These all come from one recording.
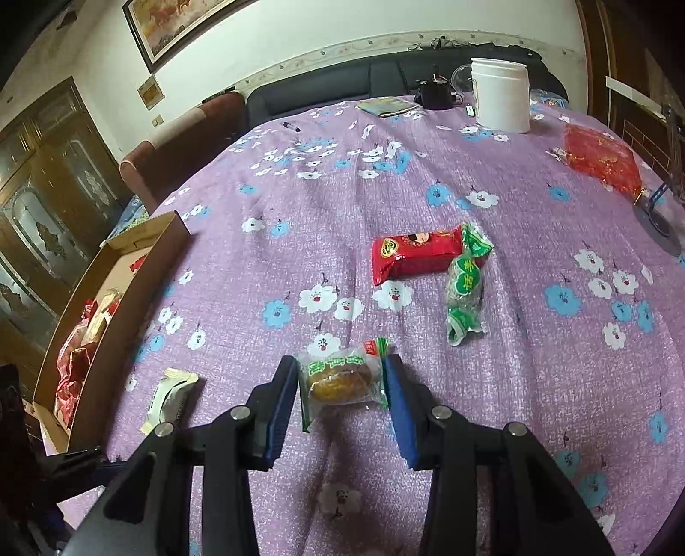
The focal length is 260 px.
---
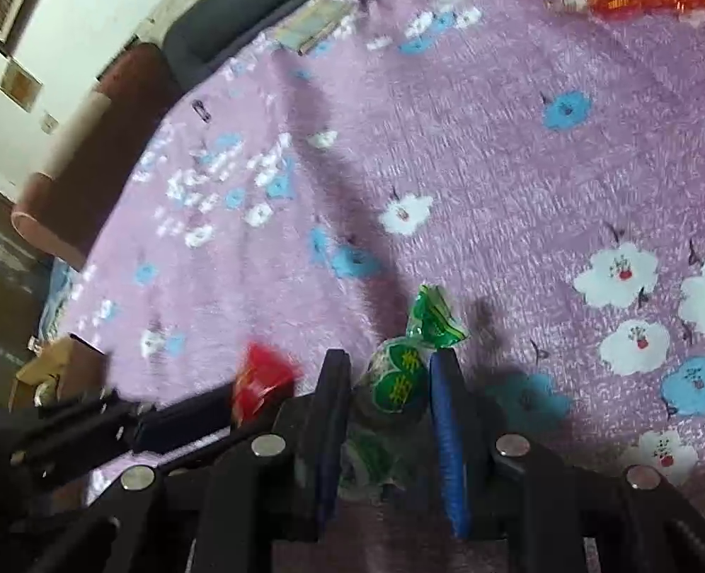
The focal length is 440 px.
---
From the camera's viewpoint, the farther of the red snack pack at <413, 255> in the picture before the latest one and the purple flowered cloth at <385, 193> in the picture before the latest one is the purple flowered cloth.
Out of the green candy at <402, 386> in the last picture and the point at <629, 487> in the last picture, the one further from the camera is the green candy at <402, 386> in the last picture.
